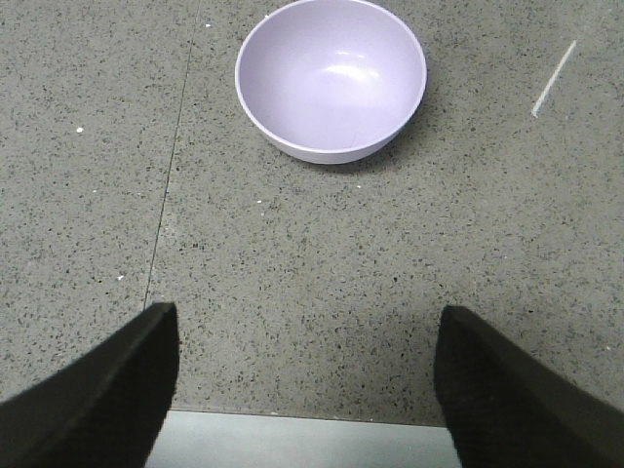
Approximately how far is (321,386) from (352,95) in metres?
0.220

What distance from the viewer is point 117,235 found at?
36.2 centimetres

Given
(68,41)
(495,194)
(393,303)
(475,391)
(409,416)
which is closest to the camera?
(475,391)

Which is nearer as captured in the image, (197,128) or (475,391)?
(475,391)

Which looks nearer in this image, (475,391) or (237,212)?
(475,391)

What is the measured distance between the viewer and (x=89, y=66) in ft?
1.388

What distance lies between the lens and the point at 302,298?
1.111 ft

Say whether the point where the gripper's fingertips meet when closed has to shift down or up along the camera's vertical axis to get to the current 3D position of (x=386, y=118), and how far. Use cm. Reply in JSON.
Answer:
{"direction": "up", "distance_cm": 10.6}

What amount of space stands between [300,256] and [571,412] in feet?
0.918

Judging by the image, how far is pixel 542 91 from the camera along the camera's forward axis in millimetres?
397

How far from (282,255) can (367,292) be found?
0.066m

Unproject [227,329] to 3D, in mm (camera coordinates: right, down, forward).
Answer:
(-59, 76, 333)

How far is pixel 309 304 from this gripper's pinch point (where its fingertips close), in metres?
0.219

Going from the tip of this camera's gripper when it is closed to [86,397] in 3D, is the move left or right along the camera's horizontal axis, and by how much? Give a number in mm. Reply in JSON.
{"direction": "left", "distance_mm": 35}

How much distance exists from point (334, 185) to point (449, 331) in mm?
263

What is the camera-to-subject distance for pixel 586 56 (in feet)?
1.343

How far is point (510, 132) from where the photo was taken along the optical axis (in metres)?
0.384

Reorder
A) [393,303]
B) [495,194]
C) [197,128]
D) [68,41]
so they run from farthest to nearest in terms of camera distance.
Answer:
[68,41]
[197,128]
[495,194]
[393,303]

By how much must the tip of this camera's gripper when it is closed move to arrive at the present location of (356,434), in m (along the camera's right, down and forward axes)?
(0.026, 0.105, 0.184)

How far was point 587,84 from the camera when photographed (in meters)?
0.398

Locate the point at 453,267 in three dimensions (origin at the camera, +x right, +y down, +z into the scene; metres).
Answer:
(0.099, 0.035, 0.343)

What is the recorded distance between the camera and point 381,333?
328mm

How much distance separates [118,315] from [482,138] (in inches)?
11.85

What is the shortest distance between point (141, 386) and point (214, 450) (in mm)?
238

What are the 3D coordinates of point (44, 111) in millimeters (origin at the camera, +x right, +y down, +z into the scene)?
(-225, -89, 406)

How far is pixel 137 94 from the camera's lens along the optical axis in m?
0.410

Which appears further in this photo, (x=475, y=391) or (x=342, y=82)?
(x=342, y=82)
